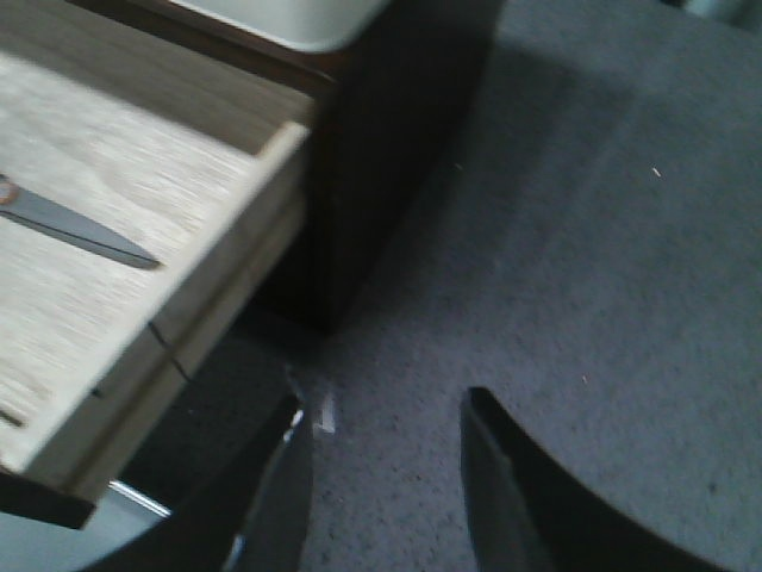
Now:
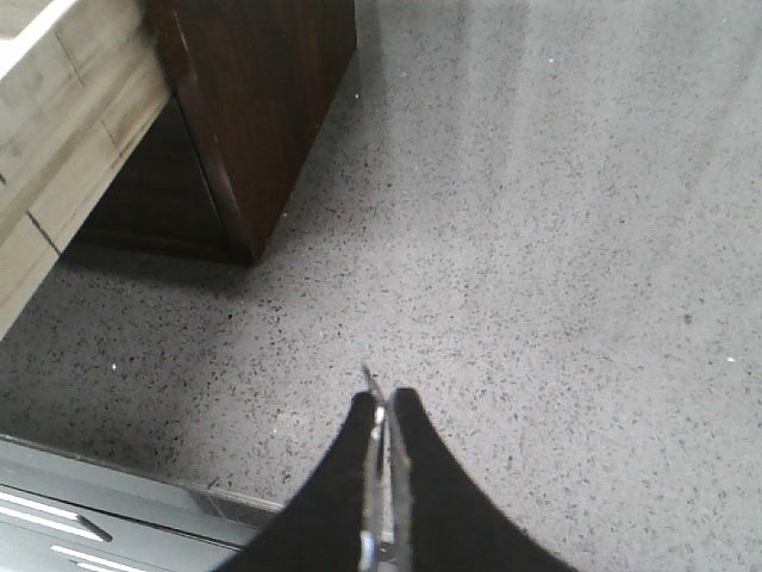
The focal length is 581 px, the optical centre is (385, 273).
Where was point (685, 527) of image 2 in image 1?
out of view
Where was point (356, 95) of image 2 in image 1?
[459, 166]
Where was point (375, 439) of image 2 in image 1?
on the gripper
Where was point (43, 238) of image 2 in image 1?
[179, 369]
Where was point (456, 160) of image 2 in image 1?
[538, 268]
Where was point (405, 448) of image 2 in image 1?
on the gripper
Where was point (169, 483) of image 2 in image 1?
hidden
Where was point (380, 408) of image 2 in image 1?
on the gripper
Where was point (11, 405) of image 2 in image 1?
hidden
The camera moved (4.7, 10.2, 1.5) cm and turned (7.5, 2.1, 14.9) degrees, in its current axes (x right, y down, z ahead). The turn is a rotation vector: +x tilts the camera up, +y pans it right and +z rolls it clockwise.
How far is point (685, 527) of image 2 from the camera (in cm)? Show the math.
Match in image 1: out of view, so can't triangulate
Estimated depth ≈ 24.6 cm
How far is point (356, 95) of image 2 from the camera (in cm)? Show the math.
Match in image 1: (459, 166)
Lens distortion: small
With the camera's turn undone = (459, 166) rotated by (-7.5, -2.1, -14.9) degrees = (417, 230)
Shift in y = 230 − 95 = 135 px
Pixels from centre = 230 − 273 = -43 px
Depth = (focal length × move down − pixels from centre × move ahead) / shift = (581 × 10.2 − (-43) × 1.5) / 135 = (5926.2 − (-64.5)) / 135 = 5990.7 / 135 = 44.4 cm
